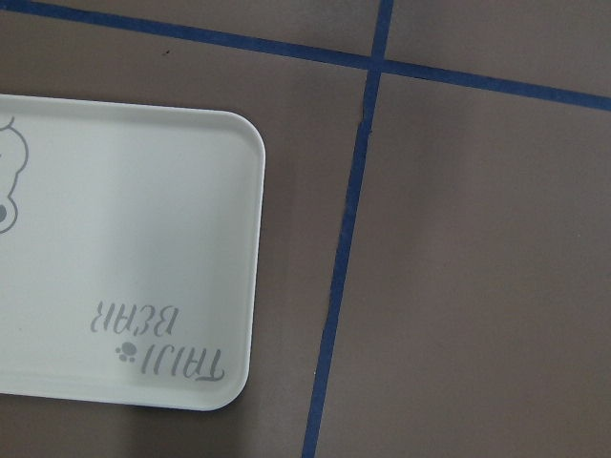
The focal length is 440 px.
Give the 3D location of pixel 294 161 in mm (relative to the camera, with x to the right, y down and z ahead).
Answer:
(-9, -51, 340)

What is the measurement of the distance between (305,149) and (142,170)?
0.126 meters

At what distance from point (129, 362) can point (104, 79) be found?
219 millimetres

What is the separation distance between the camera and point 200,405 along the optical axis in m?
0.339

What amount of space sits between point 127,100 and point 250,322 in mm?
196

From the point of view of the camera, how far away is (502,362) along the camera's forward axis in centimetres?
34.5

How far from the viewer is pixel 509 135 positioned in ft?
1.120

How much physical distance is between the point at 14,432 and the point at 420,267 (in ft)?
1.122

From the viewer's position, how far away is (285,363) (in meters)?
0.343

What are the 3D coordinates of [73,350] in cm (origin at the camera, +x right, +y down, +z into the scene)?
(-18.0, 9.5, 34.1)

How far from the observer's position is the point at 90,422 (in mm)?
343

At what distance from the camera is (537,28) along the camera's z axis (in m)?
0.340

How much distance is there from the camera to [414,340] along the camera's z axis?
34.4cm

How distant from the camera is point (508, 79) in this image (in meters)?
0.341

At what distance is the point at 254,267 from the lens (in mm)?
339

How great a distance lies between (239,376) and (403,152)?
0.215 metres

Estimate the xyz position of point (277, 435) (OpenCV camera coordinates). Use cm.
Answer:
(-2.3, 16.2, 34.4)

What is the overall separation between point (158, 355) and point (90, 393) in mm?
59
